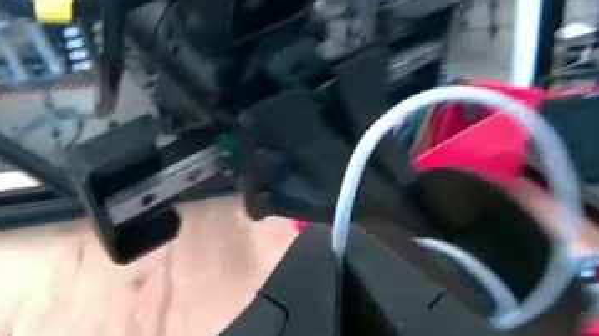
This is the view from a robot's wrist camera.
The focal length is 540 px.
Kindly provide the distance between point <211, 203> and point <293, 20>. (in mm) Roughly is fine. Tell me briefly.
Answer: It's about 437 millimeters.
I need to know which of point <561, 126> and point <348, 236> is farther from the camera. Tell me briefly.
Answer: That would be point <561, 126>.
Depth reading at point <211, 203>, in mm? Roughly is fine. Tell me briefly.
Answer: It's 614 millimeters away.
